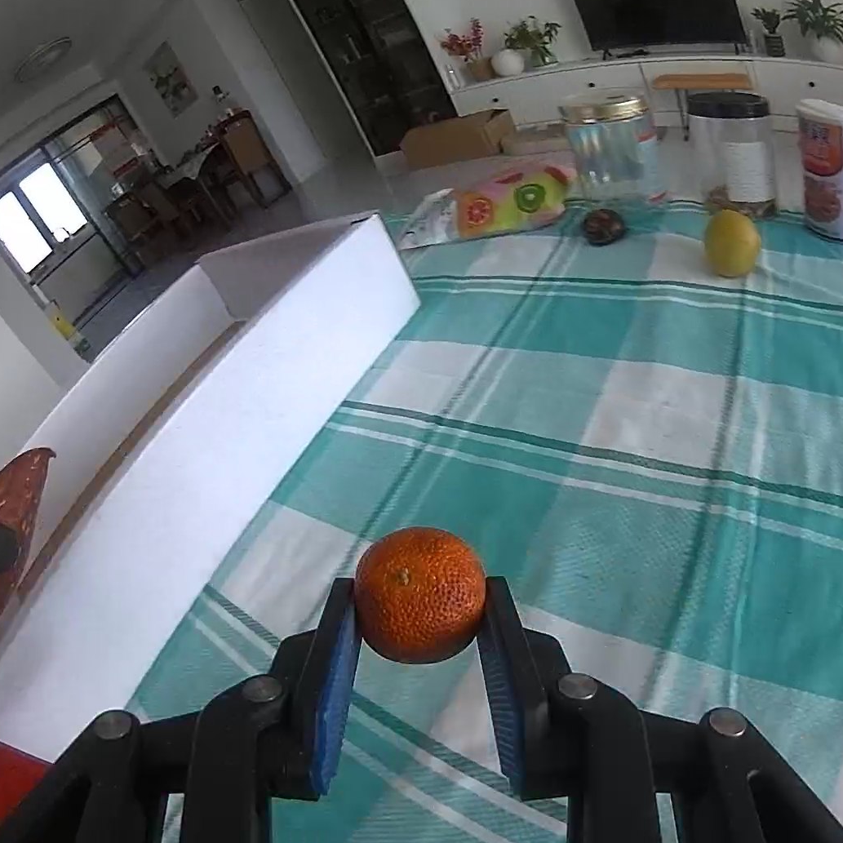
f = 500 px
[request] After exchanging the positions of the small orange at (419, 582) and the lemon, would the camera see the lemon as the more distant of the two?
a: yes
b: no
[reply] b
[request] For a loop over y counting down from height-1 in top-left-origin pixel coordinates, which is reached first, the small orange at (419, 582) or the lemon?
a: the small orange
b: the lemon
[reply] a
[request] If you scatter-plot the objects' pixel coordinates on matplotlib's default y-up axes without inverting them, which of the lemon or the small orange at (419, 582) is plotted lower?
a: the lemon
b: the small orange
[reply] a
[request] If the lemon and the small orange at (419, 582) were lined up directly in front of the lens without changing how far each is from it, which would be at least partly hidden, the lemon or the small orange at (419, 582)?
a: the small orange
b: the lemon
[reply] b
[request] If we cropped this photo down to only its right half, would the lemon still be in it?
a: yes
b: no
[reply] a
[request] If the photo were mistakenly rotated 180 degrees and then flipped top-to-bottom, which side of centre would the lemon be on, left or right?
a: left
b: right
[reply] a
